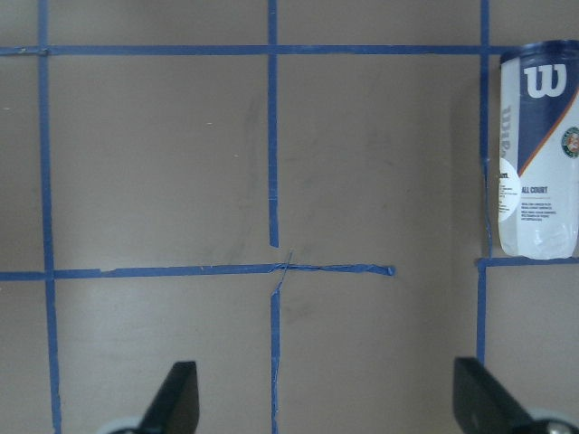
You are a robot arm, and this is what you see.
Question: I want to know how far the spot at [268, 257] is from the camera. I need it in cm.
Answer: 47.1 centimetres.

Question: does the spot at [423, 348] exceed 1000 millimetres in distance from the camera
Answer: No.

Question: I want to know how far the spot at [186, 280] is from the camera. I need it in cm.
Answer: Approximately 46.8 centimetres.

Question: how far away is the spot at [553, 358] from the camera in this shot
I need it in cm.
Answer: 49.7 centimetres, roughly.

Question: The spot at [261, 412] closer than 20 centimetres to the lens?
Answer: No.

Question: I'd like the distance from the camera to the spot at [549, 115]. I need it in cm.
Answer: Maybe 40.5 centimetres.

